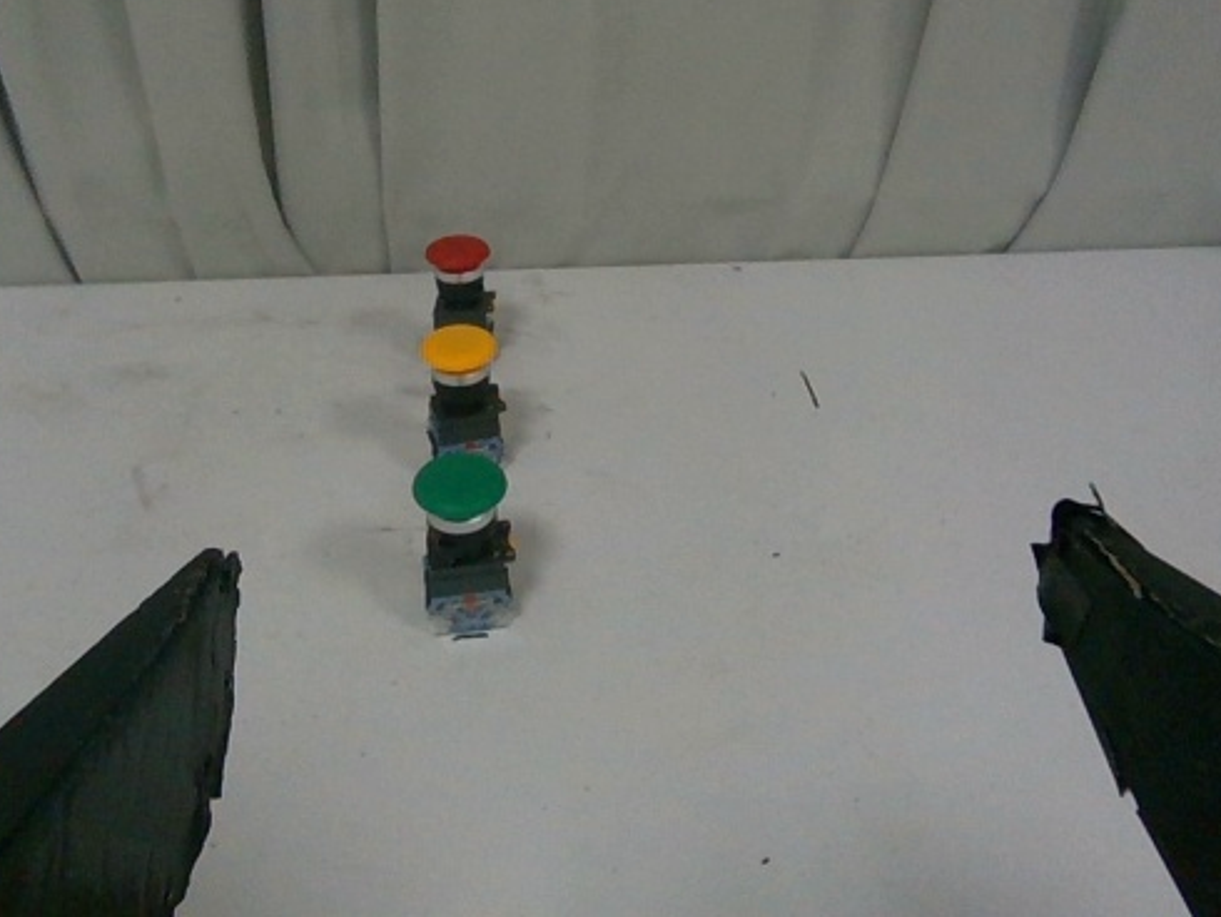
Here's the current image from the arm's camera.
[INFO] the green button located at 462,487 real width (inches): 1.4
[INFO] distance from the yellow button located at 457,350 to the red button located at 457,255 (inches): 4.3
